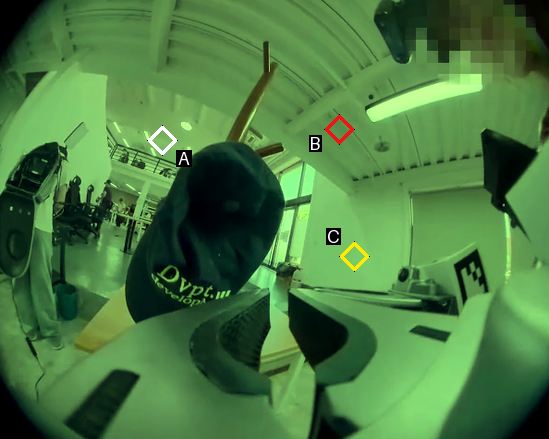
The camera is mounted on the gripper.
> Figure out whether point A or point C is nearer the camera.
point C
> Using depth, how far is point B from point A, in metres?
7.59
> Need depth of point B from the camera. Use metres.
1.64
